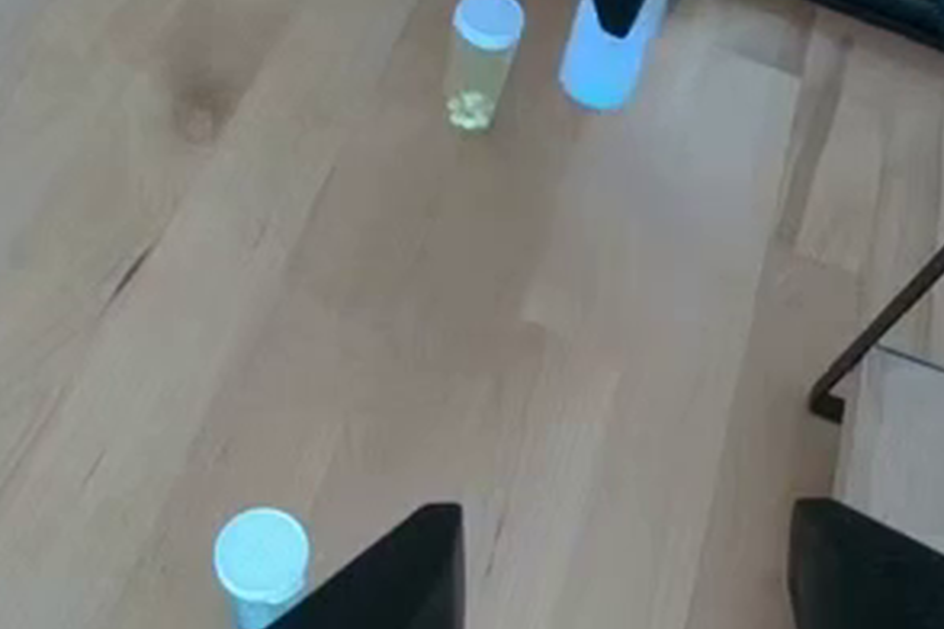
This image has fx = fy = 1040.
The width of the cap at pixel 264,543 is 2.6 centimetres.
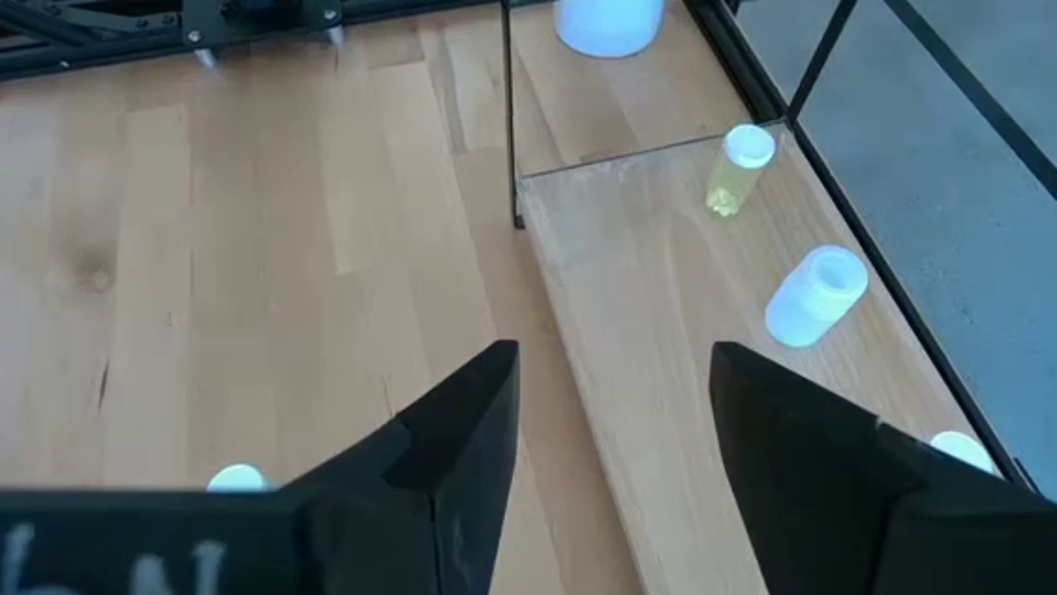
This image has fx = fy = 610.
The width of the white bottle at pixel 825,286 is 3.2 centimetres.
